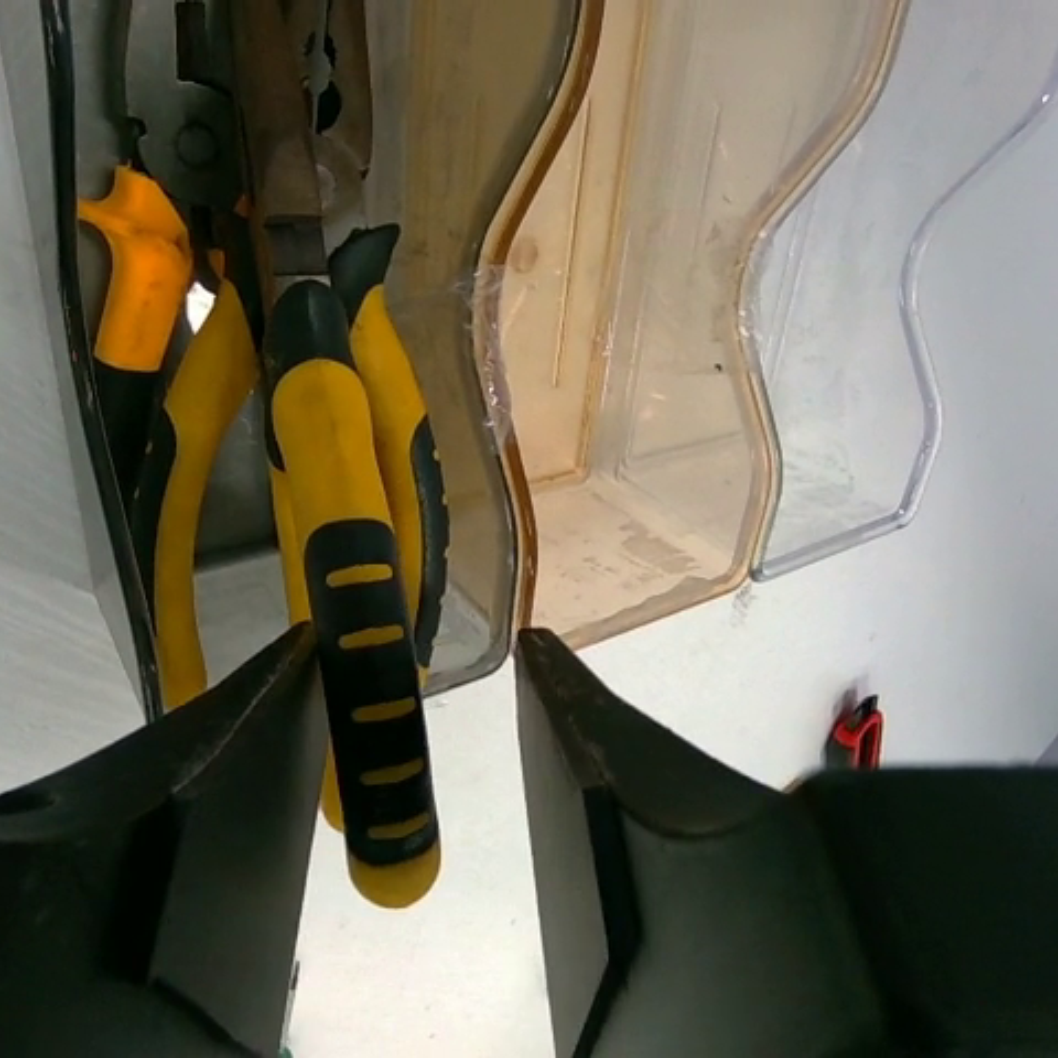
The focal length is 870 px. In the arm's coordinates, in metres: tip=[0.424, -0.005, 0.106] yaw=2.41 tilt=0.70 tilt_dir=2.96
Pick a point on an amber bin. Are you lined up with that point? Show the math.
Amber bin: at (644, 441)
Spot straight below the gripper: (235, 468)
Error right in the image ≈ 0.115 m
Error up in the image ≈ -0.015 m (measured in the arm's xy plane; from this camera angle, the point appears above the landing spot)
Image right, in the arm's axes = (cos(yaw), sin(yaw)) = (cos(2.41), sin(2.41)) = (-0.744, 0.668)
Image up, in the arm's axes = (-sin(yaw), cos(yaw)) = (-0.668, -0.744)
Move = error right × image right + error up × image up = 0.115 × (-0.744, 0.668) + (-0.015) × (-0.668, -0.744) = (-0.076, 0.088) m
Target = tip + move = (0.424, -0.005) + (-0.076, 0.088) = (0.348, 0.083) m
Length of the move = √((-0.076)² + 0.088²) = 0.116 m
Lined up (within 0.02 m)? 0.116 ≥ 0.02, so no
